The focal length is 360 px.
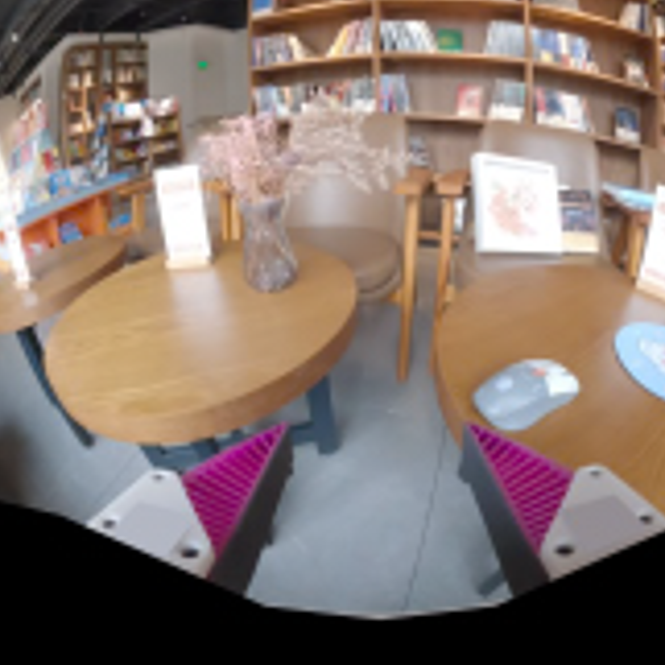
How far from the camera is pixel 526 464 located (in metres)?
0.110

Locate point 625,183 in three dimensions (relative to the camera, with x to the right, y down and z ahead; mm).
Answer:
(1881, -924, 1610)

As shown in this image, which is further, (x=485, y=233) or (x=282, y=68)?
(x=282, y=68)

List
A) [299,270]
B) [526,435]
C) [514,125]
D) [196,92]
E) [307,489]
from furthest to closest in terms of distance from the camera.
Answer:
[196,92], [514,125], [307,489], [299,270], [526,435]

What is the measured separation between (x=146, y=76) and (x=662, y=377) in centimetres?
665.8

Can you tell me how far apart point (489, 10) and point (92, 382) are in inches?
92.74

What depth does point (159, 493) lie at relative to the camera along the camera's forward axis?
95 millimetres

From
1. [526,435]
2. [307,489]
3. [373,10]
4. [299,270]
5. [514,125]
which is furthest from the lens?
[373,10]

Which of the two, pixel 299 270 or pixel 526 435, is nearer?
pixel 526 435

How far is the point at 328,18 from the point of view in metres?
1.633

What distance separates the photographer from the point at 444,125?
1876mm

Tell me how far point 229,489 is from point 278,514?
804mm

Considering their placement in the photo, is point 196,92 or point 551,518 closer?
point 551,518

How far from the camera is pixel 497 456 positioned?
4.75 inches

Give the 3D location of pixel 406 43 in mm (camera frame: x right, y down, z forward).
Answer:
(359, -1582, 1489)

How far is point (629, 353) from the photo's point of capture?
1.227 feet

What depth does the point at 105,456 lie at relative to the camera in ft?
2.978

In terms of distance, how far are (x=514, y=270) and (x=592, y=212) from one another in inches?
24.26

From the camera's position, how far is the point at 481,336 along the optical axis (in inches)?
17.86

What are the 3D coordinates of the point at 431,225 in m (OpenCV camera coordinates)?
(0.567, -0.618, 1.972)

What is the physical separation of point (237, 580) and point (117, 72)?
20.065 ft

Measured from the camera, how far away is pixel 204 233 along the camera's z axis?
2.246ft

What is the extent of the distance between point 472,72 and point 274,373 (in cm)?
219.6
